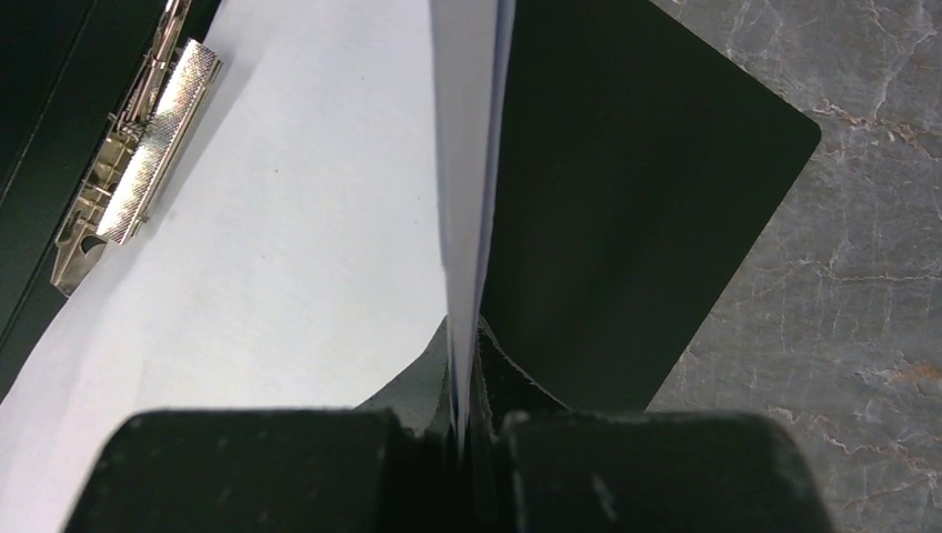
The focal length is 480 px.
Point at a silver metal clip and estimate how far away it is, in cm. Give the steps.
Pixel: (126, 174)
Edges: (65, 295), (191, 40)
Span in pixels = √((191 - 65)² + (295 - 40)²) = 284 px
True span ≈ 10.4 cm
Distance from the camera = focal length × true span / span in pixels = 480 × 10.4 / 284 = 17.6 cm
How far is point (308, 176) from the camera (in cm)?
17.6
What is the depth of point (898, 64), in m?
0.19
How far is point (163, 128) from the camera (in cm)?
16.6
